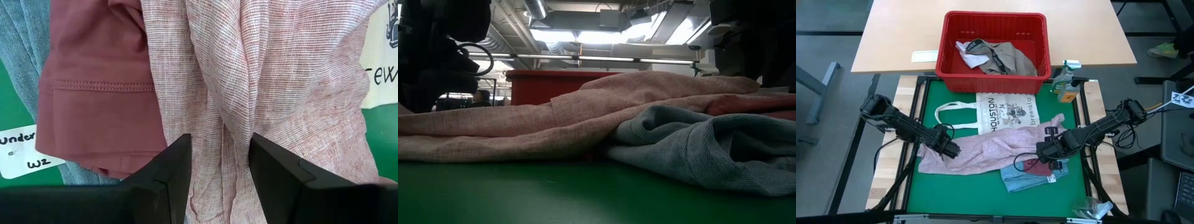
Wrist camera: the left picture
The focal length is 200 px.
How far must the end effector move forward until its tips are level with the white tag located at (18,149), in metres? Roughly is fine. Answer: Estimated 0.03 m.
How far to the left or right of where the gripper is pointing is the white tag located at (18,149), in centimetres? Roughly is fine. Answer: That's 14 cm left.
